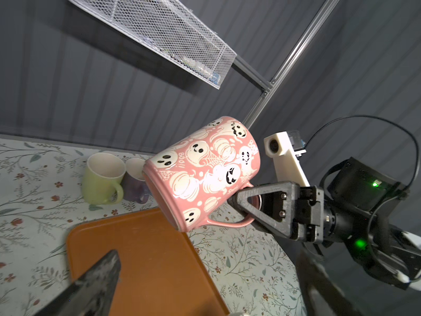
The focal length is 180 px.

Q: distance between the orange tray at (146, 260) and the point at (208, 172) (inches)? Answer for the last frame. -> 13.3 inches
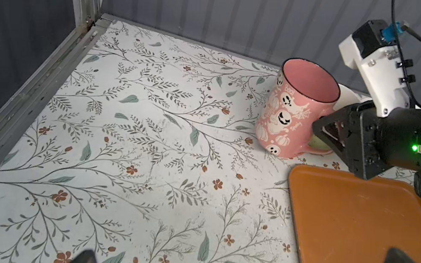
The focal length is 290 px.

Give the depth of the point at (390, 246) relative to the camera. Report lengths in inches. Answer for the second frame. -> 17.2 inches
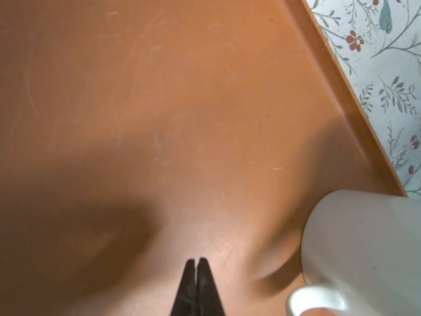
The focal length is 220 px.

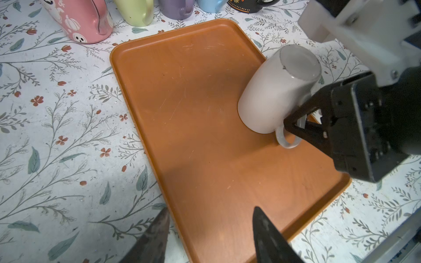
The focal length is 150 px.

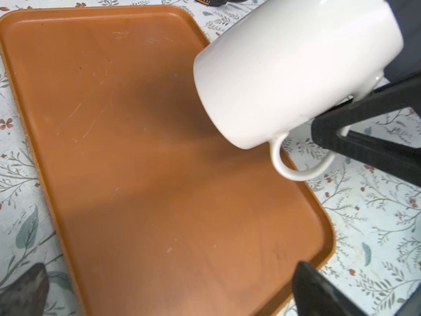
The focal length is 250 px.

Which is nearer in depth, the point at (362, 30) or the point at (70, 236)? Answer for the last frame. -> the point at (362, 30)
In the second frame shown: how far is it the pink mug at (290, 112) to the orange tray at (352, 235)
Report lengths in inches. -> 8.4 inches
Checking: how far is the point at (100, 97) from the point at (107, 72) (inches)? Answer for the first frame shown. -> 2.9 inches
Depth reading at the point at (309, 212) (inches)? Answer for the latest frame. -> 12.8 inches
